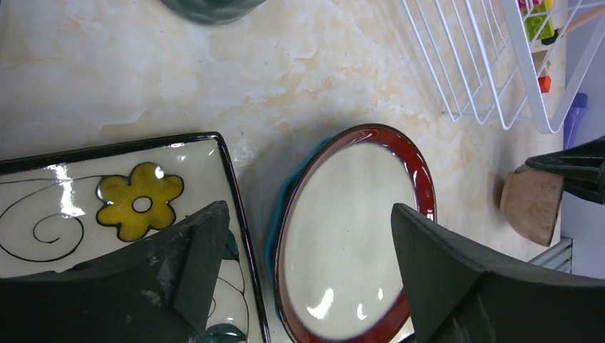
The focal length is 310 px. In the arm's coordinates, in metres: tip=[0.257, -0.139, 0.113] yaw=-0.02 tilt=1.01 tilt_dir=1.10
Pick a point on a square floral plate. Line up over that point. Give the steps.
Square floral plate: pixel (89, 199)
Where the gripper would land: (243, 199)
Error right in the picture ≈ -0.088 m
Error up in the picture ≈ 0.003 m
Picture right, in the arm's axes = (cos(yaw), sin(yaw)) = (cos(-0.02), sin(-0.02)) = (1.000, -0.020)
Picture up, in the arm's axes = (-sin(yaw), cos(yaw)) = (0.020, 1.000)
Move = error right * picture right + error up * picture up = -0.088 * (1.000, -0.020) + 0.003 * (0.020, 1.000) = (-0.088, 0.005) m
New position = tip + move = (0.257, -0.139) + (-0.088, 0.005) = (0.169, -0.134) m
Length of the move = sqrt((-0.088)^2 + 0.005^2) = 0.088 m
Lined up to begin with (within 0.02 m)? 0.088 >= 0.02, so no
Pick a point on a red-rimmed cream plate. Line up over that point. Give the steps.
Red-rimmed cream plate: pixel (339, 287)
Where the gripper would land: (243, 199)
Error right in the picture ≈ 0.085 m
Error up in the picture ≈ -0.079 m
Picture right, in the arm's axes = (cos(yaw), sin(yaw)) = (cos(-0.02), sin(-0.02)) = (1.000, -0.020)
Picture up, in the arm's axes = (-sin(yaw), cos(yaw)) = (0.020, 1.000)
Move = error right * picture right + error up * picture up = 0.085 * (1.000, -0.020) + (-0.079) * (0.020, 1.000) = (0.083, -0.081) m
New position = tip + move = (0.257, -0.139) + (0.083, -0.081) = (0.340, -0.220) m
Length of the move = sqrt(0.083^2 + (-0.081)^2) = 0.116 m
Lined up to begin with (within 0.02 m)? 0.116 >= 0.02, so no
